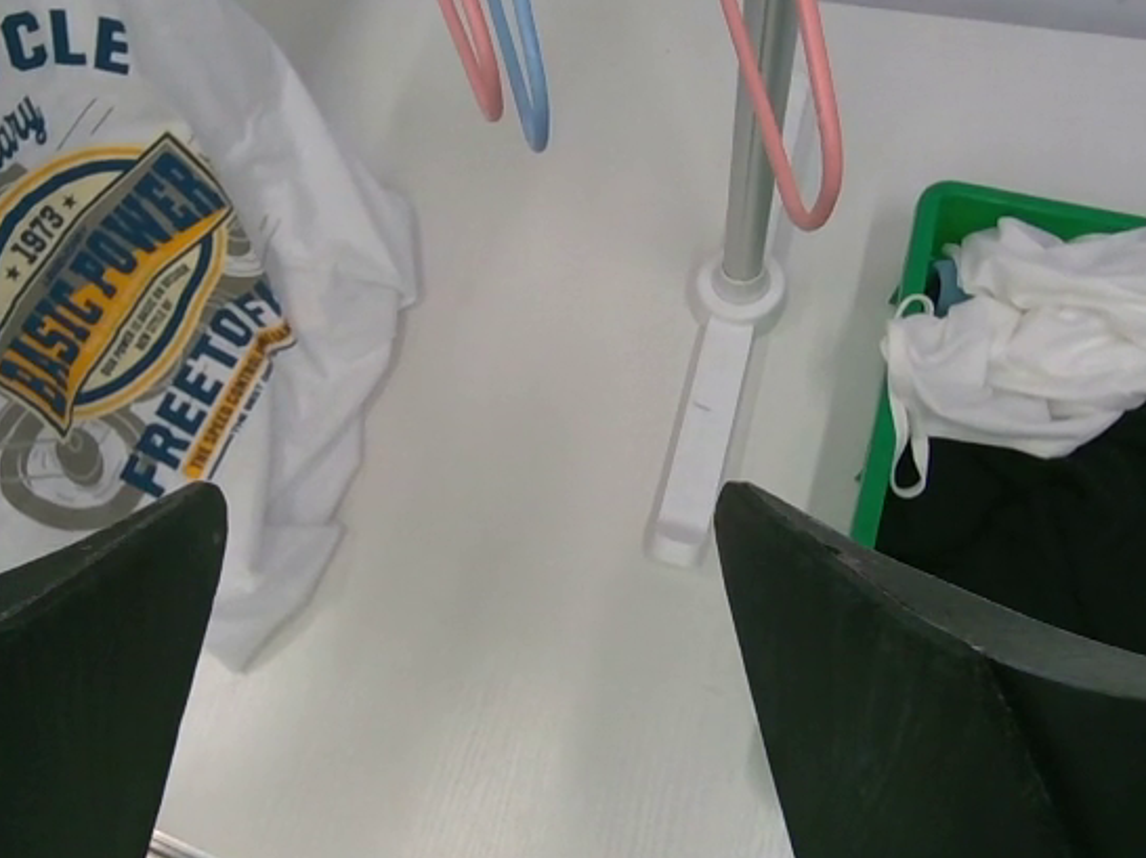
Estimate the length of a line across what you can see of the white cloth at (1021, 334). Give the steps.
True span: about 12.8 cm
Endpoints: (1021, 223), (1021, 449)
Apparent span = 449 - 223 = 226 px
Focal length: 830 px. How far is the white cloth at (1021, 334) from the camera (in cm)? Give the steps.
Depth = focal length * true span / apparent span = 830 * 12.8 / 226 = 47.0 cm
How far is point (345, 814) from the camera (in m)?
0.455
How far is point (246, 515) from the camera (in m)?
0.502
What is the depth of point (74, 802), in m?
0.094
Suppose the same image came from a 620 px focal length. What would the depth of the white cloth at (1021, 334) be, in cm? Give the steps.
Depth = focal length * true span / apparent span = 620 * 12.8 / 226 = 35.1 cm
